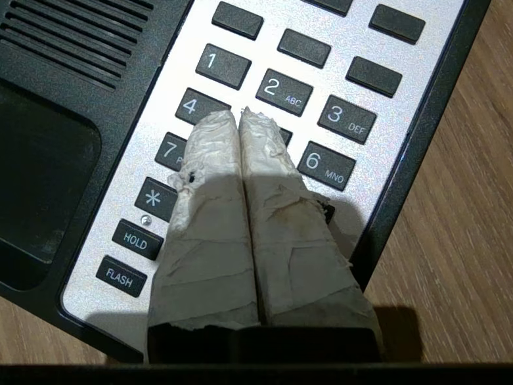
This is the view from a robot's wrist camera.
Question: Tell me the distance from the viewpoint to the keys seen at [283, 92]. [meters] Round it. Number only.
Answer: 0.13

